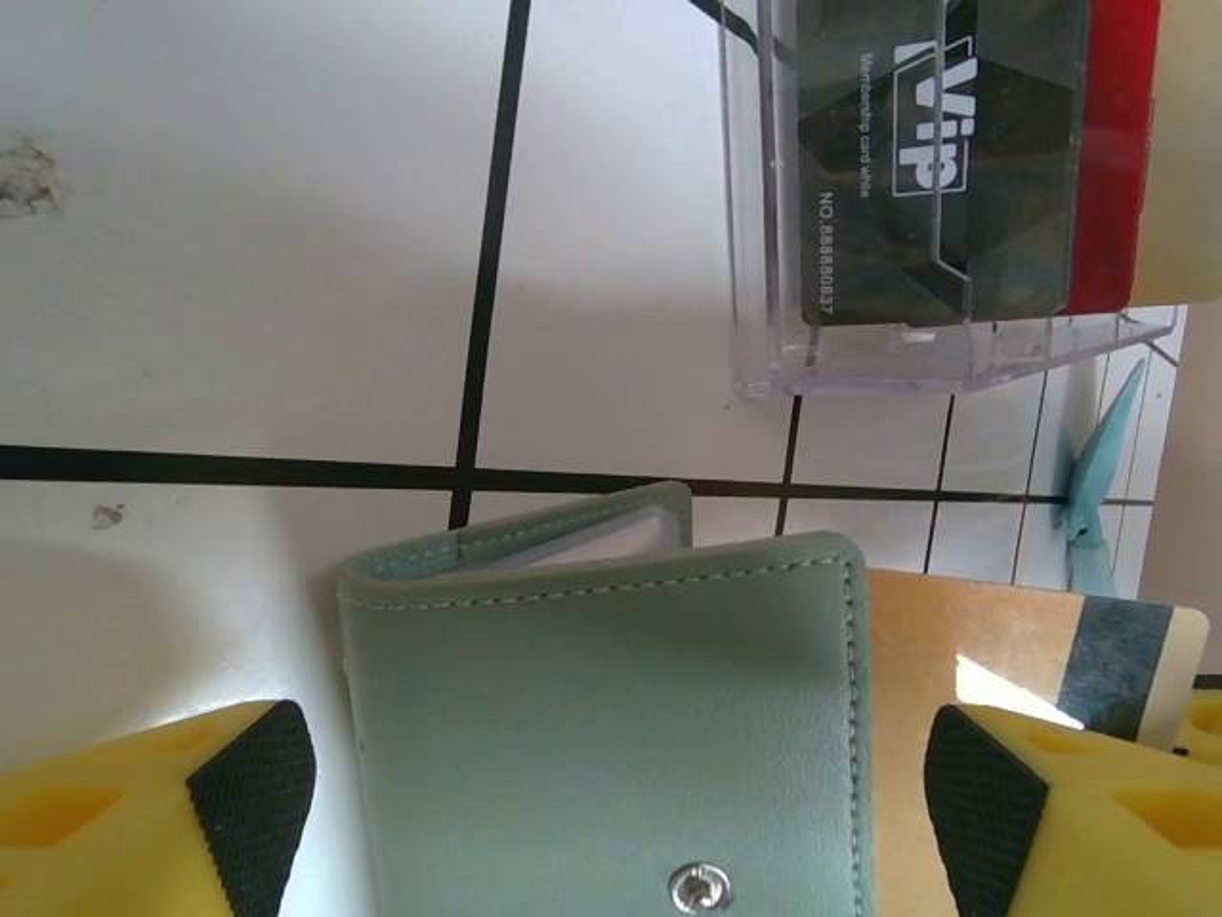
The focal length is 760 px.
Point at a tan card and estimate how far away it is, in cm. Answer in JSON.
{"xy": [1003, 640], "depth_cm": 10.6}
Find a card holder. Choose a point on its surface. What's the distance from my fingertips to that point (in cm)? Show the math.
Where the fingertips would meet: pixel (618, 737), depth ≈ 9.4 cm
Card holder: pixel (573, 686), depth ≈ 11.1 cm
Ahead = object depth - fingertip depth = 11.1 - 9.4 = 1.7 cm
Right of the fingertips ≈ -0.6 cm
Down from the fingertips ≈ -0.1 cm
Straight-line distance = √(ahead² + right² + down²) = √(1.7² + (-0.6)² + (-0.1)²) = 1.8 cm
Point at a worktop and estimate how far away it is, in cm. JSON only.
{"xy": [251, 230], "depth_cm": 10.0}
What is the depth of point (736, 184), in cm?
16.8
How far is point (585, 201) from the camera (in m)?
0.138
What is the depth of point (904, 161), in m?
0.161
